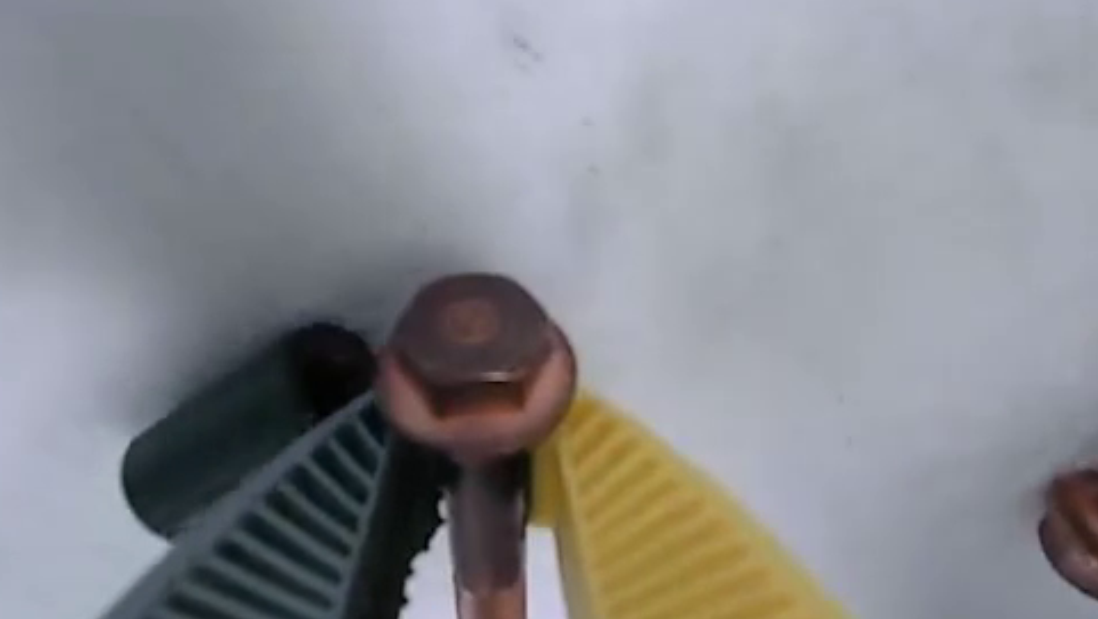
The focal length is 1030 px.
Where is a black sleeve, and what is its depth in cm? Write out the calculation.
Pixel: (229, 423)
Edge pixels: (130, 505), (357, 332)
Size in pixels = √((357 - 130)² + (505 - 332)²) = 285 px
Physical size ≈ 3.9 cm
Depth = focal length · physical size / size in pixels = 1030 · 3.9 / 285 = 14.1 cm
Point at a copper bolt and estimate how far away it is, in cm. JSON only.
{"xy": [475, 373], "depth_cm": 10.9}
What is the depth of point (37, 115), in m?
0.116
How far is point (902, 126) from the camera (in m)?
0.113
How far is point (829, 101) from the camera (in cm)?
11.1
